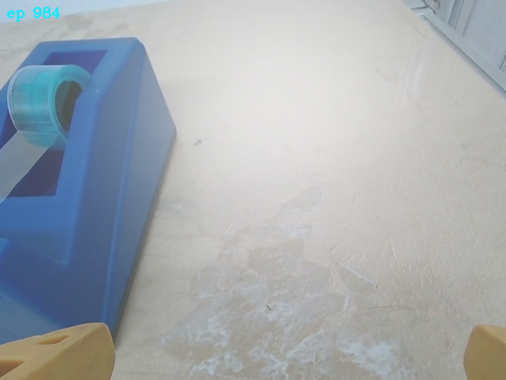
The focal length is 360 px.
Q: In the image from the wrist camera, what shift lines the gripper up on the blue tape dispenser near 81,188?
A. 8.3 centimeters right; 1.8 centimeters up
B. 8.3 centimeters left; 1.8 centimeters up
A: B.
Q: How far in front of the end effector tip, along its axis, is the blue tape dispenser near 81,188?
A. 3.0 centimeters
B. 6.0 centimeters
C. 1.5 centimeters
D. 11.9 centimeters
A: B.
